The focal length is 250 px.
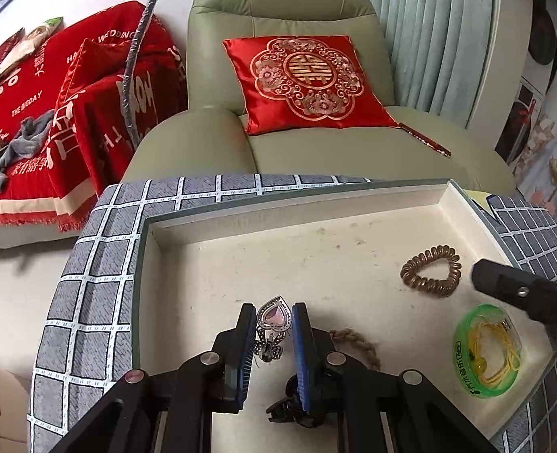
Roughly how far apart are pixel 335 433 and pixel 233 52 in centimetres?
81.5

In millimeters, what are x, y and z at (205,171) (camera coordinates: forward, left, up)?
(362, 110, 85)

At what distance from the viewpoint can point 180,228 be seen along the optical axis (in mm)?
173

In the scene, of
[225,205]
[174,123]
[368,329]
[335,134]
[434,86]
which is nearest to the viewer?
[368,329]

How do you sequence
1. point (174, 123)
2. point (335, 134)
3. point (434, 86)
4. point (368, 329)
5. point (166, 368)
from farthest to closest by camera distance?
point (434, 86) → point (335, 134) → point (174, 123) → point (368, 329) → point (166, 368)

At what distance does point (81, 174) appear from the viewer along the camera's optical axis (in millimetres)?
492

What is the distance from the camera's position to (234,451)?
89 mm

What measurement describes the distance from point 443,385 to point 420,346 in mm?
33

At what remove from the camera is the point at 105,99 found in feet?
1.479

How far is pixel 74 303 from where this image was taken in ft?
0.461

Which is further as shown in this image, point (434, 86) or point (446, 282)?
point (434, 86)

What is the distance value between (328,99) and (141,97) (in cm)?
61.6

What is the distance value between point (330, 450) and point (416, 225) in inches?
7.86

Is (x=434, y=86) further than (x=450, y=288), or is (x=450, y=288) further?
(x=434, y=86)

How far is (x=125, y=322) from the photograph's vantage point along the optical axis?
0.461ft

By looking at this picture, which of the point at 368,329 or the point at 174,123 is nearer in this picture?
the point at 368,329

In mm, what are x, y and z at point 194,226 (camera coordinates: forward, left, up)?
(176, 62, 0)

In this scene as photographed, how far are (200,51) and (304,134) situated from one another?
0.499 m

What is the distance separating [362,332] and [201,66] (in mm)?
855

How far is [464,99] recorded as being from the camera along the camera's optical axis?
0.630 m

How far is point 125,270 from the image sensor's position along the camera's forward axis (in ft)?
0.560

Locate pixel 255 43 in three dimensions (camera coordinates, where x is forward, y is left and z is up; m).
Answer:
(0.579, 0.063, 0.534)

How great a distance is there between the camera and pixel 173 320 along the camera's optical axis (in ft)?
0.462
